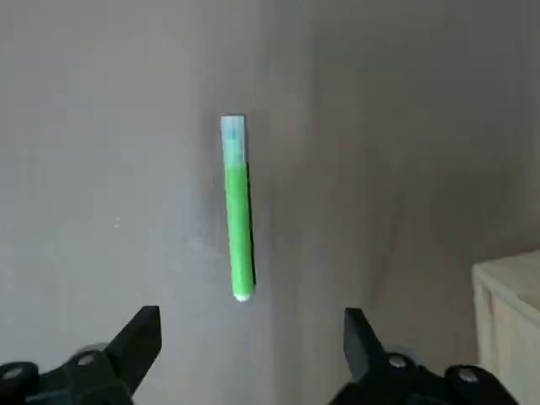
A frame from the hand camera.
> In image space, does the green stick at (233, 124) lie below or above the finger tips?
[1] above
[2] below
[1] above
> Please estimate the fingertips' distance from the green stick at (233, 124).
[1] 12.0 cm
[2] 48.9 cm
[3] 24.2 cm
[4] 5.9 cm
[1] 12.0 cm
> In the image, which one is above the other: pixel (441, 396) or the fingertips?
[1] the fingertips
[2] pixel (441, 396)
[1] the fingertips
